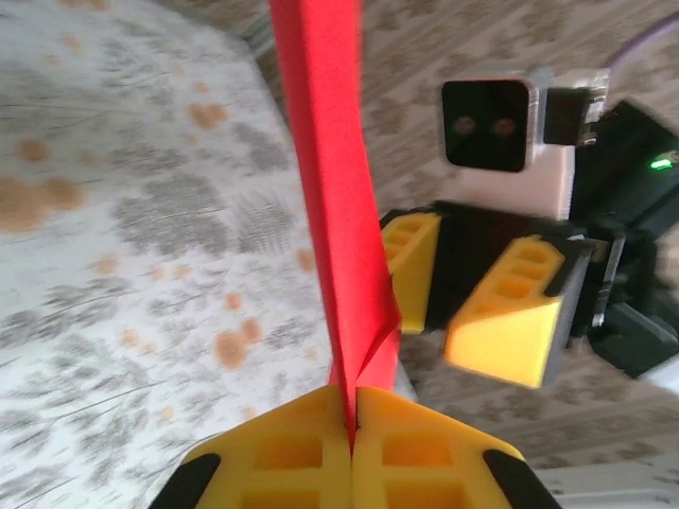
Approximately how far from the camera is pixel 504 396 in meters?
0.74

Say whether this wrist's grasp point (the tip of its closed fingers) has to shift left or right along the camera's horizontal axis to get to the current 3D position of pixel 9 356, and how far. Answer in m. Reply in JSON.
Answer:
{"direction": "left", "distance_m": 0.213}

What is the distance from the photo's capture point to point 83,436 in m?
0.28

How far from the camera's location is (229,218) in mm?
499

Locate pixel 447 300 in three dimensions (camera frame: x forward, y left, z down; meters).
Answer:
(0.214, -0.054, 0.024)

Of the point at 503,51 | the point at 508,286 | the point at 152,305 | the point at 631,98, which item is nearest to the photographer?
the point at 508,286

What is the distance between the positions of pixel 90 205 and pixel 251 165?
10.56 inches

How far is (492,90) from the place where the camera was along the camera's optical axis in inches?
6.73

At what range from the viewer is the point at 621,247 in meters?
0.18

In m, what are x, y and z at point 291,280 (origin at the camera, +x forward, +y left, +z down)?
(0.557, 0.070, 0.034)

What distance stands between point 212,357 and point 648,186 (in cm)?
36.3

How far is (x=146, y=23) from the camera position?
51.3cm

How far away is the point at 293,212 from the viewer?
633 millimetres

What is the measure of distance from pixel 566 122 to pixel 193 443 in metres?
0.35

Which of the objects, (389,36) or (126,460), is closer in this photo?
(126,460)

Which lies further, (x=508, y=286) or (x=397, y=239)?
(x=397, y=239)

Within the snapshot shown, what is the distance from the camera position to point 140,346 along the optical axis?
0.34 m

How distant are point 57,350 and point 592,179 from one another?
1.172 feet

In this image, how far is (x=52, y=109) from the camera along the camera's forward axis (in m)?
0.35

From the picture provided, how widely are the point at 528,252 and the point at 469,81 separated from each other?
7.7cm

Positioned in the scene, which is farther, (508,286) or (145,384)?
(145,384)

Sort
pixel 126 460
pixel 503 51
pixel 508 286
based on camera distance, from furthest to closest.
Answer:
pixel 503 51 → pixel 126 460 → pixel 508 286

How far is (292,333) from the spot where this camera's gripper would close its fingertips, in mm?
426

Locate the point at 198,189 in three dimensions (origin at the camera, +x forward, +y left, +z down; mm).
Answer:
(474, 166, -76)

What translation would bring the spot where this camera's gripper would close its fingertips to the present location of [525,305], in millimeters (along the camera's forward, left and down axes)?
(37, -56, -18)

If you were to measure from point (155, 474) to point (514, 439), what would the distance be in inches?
25.92

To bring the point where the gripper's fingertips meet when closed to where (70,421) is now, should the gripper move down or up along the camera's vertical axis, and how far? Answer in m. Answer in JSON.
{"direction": "down", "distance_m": 0.077}
